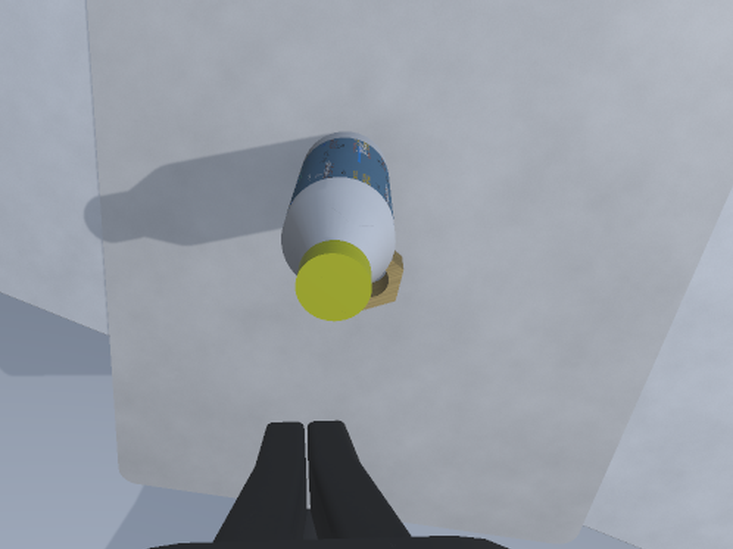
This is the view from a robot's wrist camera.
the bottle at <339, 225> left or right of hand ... right
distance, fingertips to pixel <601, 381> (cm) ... 34
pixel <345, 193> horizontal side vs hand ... right
